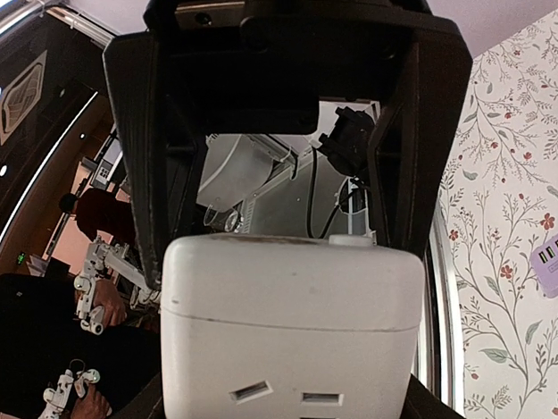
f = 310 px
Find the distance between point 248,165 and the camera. 827 millimeters
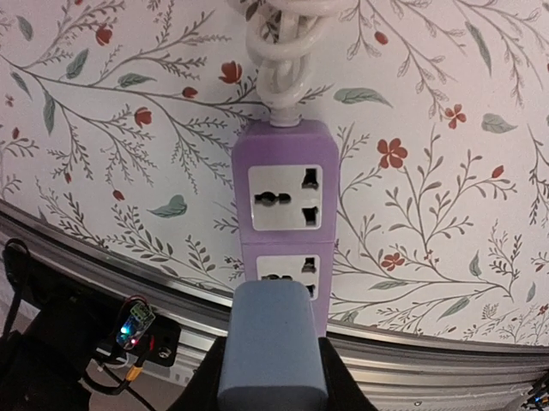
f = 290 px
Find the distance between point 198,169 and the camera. 165 millimeters
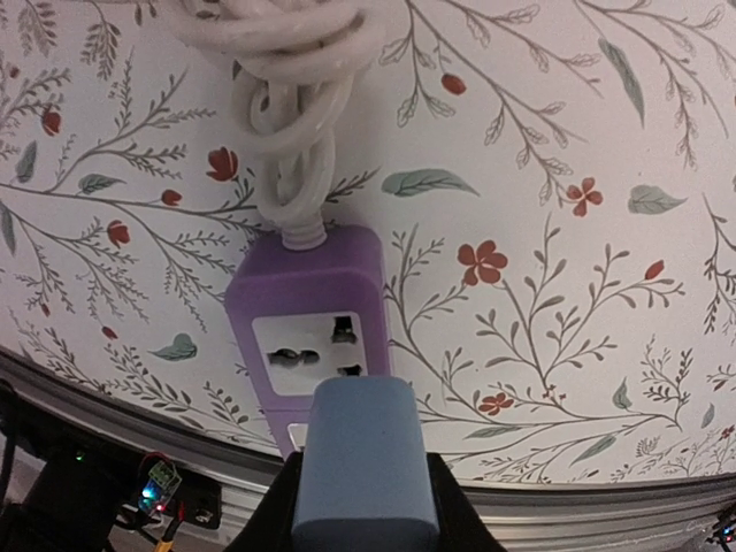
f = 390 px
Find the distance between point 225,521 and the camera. 243 millimeters
